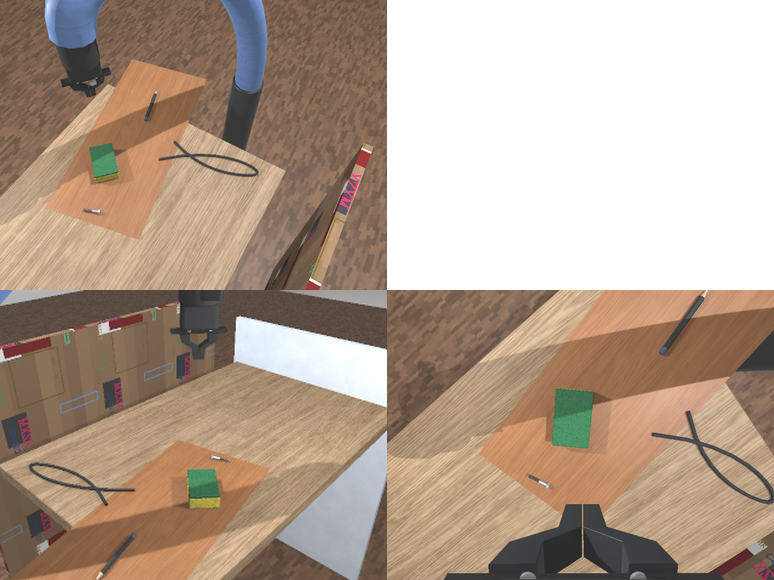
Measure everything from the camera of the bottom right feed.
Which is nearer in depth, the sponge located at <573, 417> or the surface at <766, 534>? the sponge located at <573, 417>
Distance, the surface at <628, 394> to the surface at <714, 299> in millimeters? approximately 184mm
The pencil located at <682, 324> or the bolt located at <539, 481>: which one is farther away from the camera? the bolt
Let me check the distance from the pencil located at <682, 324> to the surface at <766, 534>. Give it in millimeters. approximately 404mm
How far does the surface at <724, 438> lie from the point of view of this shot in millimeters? approximately 404mm
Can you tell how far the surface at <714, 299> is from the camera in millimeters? approximately 353mm
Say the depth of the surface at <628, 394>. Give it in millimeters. approximately 384mm
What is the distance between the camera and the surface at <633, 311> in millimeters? approximately 356mm
